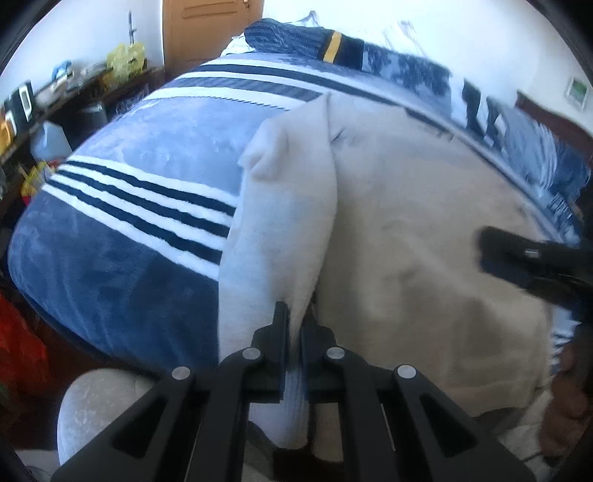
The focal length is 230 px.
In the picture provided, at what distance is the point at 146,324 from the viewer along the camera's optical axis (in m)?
0.158

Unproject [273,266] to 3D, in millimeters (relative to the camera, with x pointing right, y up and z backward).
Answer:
(-14, -13, -161)

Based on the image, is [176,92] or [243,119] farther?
[176,92]

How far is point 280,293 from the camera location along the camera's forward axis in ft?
0.484

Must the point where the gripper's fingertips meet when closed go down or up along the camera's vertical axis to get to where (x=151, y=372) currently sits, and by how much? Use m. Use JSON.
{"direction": "down", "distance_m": 0.067}

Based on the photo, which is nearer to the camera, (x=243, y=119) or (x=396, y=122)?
(x=243, y=119)

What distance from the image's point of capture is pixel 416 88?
2.174ft

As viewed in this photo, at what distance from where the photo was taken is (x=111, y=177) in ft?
0.767

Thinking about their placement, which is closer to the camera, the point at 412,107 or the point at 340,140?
the point at 340,140

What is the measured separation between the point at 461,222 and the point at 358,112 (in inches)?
11.41

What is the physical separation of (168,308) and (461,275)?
30.3cm

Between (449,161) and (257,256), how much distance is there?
0.440m

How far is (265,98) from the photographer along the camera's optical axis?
0.396 meters

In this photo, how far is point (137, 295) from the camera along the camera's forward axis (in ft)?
0.554

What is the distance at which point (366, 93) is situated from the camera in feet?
1.709

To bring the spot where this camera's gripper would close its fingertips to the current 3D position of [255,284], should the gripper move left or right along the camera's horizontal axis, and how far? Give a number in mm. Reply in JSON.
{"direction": "left", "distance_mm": 26}

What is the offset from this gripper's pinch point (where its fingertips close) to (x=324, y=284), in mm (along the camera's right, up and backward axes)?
(27, 4, -62)

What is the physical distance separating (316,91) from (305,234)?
1.538 ft

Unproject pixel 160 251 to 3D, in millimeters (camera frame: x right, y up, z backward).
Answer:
(-129, -3, -195)

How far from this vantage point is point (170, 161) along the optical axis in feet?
0.858

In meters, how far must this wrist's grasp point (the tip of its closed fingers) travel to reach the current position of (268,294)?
0.025

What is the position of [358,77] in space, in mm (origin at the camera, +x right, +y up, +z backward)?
(232, 604, -619)

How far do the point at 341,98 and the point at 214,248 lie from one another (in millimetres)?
459

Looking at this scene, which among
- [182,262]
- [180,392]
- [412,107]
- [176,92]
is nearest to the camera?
[180,392]

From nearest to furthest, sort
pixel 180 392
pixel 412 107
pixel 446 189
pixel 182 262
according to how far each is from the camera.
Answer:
pixel 180 392 < pixel 182 262 < pixel 446 189 < pixel 412 107

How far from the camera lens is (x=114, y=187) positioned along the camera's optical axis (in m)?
0.226

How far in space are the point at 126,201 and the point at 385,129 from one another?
43.8 cm
